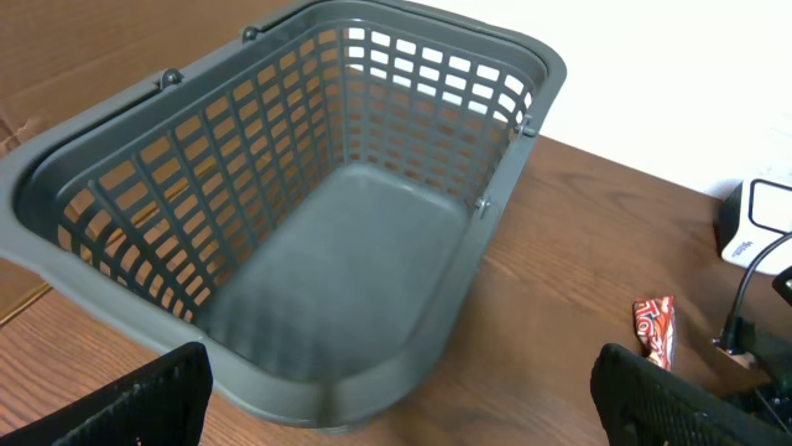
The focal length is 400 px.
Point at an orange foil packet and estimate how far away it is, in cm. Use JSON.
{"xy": [652, 310], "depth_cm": 50.3}
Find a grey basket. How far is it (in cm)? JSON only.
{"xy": [274, 192], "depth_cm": 51.4}
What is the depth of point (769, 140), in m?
0.599
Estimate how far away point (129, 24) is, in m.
0.467
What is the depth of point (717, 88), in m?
0.589
